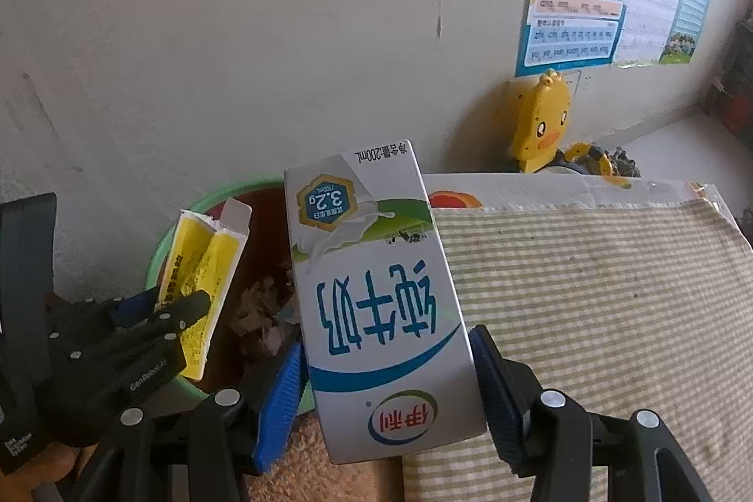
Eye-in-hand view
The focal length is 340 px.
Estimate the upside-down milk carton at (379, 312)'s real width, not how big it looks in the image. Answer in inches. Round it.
~2 inches
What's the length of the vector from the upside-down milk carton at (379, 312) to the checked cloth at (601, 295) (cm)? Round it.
~28 centimetres
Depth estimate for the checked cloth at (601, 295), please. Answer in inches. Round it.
~11 inches
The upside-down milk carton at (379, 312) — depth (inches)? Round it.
~4 inches
